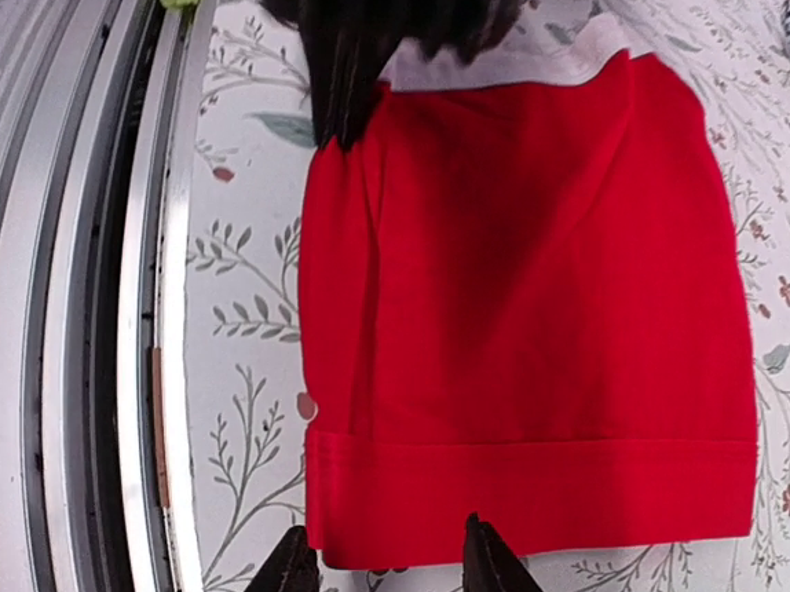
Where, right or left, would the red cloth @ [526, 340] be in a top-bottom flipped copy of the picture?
right

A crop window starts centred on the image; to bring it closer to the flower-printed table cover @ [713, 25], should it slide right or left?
right

